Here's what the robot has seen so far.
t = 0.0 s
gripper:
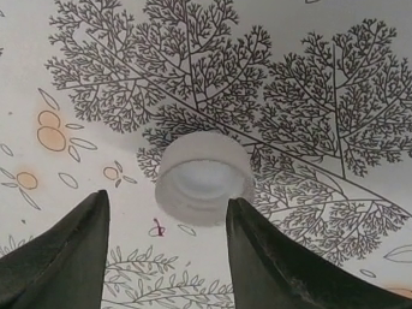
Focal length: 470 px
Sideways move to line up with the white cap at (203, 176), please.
1.2 centimetres right
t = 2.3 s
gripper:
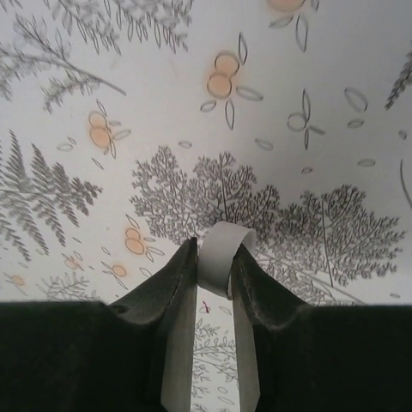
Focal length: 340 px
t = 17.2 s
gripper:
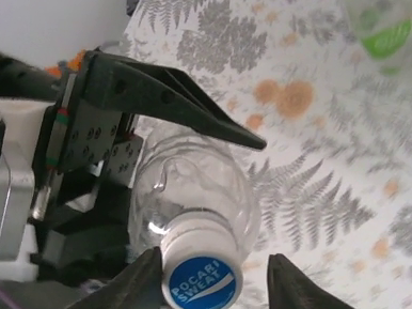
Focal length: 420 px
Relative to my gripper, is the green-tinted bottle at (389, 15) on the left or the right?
right
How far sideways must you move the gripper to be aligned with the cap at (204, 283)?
0.4 centimetres left
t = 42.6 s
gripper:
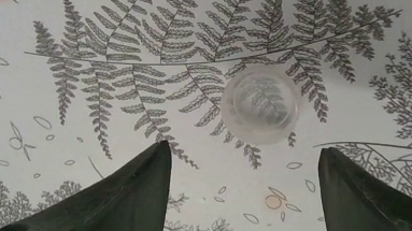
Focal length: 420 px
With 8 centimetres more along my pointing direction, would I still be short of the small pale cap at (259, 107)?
no
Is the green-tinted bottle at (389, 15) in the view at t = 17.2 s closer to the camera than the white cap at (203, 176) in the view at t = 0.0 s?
no
